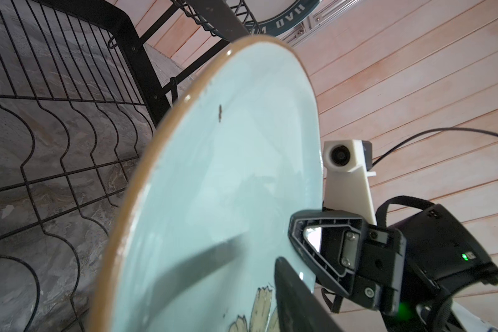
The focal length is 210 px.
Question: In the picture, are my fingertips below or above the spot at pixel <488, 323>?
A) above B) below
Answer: A) above

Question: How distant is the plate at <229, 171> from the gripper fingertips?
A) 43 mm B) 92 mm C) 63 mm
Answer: A) 43 mm

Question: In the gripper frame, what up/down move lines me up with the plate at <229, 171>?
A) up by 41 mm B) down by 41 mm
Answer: A) up by 41 mm

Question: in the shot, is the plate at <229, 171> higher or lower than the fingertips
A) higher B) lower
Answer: A) higher

